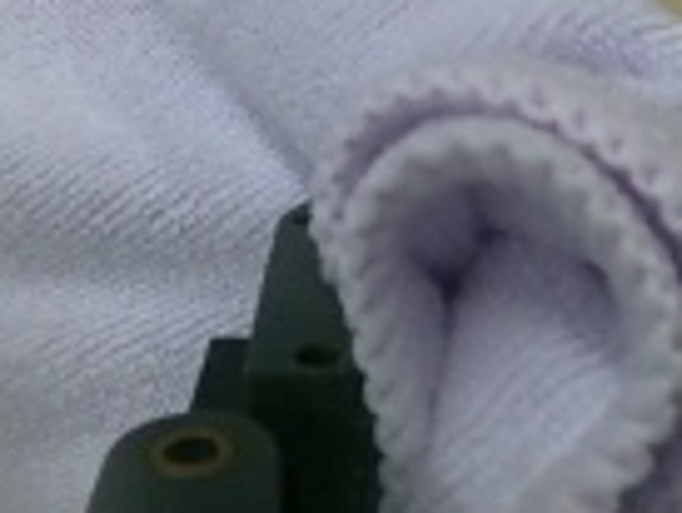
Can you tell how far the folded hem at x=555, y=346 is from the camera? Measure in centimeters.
Roughly 7.7 centimeters.
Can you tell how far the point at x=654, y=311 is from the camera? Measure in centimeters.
Roughly 6.9 centimeters.
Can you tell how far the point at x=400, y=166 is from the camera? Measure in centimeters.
Roughly 7.9 centimeters.
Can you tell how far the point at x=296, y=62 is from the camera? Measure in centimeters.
Roughly 12.3 centimeters.
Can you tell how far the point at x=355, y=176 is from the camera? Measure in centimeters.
Roughly 8.4 centimeters.
